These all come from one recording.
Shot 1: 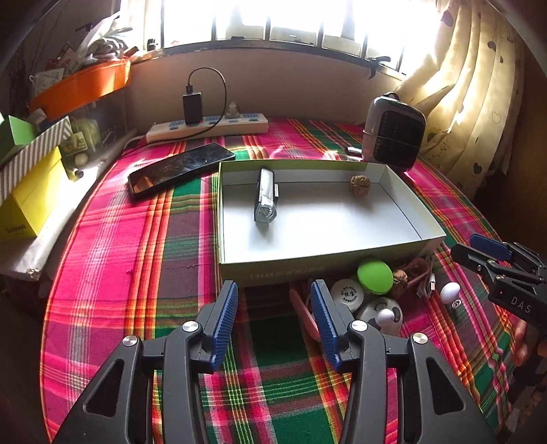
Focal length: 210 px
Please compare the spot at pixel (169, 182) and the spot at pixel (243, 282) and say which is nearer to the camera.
The spot at pixel (243, 282) is nearer the lens.
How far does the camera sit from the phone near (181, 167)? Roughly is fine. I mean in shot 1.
Its depth is about 266 millimeters.
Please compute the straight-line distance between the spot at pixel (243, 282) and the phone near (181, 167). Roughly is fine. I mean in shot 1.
I'd say 198 millimeters.
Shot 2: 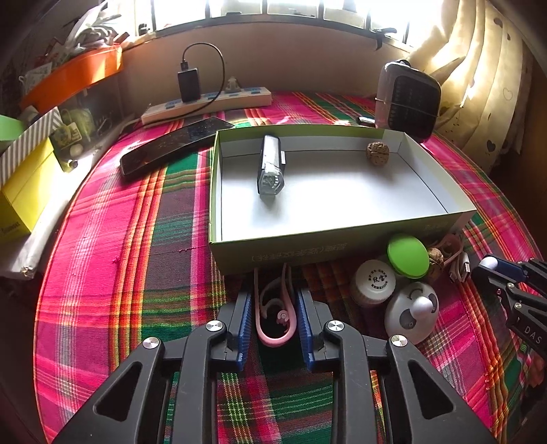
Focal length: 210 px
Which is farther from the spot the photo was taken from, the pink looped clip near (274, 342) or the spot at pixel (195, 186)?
It's the spot at pixel (195, 186).
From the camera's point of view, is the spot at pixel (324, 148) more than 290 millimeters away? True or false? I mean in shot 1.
True
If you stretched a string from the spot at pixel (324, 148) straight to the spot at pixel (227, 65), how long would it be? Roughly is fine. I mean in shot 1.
It's about 335 millimeters.
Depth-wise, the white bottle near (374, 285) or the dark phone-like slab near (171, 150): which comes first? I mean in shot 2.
Looks like the white bottle.
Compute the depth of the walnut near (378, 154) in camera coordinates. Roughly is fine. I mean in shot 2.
200 millimeters or so.
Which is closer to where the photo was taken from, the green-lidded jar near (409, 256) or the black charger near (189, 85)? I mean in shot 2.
Looks like the green-lidded jar.
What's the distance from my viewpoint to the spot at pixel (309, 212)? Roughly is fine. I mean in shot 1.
233 millimeters or so.
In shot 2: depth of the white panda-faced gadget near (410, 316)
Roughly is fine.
The white panda-faced gadget near (410, 316) sits about 97 millimeters away.
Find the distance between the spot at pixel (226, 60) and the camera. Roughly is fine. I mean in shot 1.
Around 386 millimeters.
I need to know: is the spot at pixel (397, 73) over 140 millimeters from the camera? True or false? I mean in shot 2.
True
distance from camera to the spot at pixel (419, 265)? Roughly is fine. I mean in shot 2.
105 millimeters.
